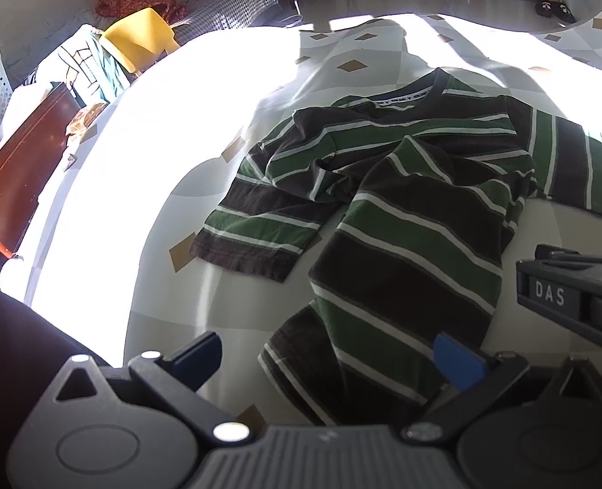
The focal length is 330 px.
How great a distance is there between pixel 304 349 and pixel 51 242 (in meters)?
0.436

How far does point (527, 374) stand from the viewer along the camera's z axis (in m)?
0.072

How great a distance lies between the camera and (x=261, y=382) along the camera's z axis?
0.258 metres

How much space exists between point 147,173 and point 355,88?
0.358 metres

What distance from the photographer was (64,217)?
42.3cm

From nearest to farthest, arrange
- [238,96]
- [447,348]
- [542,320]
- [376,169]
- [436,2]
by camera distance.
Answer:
[447,348] < [542,320] < [376,169] < [238,96] < [436,2]

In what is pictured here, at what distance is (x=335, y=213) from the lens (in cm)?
32.1

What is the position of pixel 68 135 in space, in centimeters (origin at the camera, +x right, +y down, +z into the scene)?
(-59.5, -27.9, 64.7)

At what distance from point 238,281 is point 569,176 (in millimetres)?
382

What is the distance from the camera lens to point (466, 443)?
0.165ft

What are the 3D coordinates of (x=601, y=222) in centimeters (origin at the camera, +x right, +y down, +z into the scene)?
(30.2, -2.7, 22.7)

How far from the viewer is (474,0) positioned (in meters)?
1.753

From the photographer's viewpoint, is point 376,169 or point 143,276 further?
point 143,276

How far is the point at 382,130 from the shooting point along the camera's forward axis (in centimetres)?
35.9

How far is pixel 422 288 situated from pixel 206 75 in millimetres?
686

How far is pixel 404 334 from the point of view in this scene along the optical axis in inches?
8.29

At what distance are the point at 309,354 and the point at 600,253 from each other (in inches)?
11.32

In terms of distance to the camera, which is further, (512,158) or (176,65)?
(176,65)

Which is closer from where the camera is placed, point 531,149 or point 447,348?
point 447,348

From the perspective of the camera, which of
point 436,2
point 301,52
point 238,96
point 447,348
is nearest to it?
point 447,348

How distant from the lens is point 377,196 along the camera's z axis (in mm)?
265

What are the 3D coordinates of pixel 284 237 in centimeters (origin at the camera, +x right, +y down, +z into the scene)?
(-1.6, -0.7, 32.8)

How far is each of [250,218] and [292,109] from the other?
0.218m
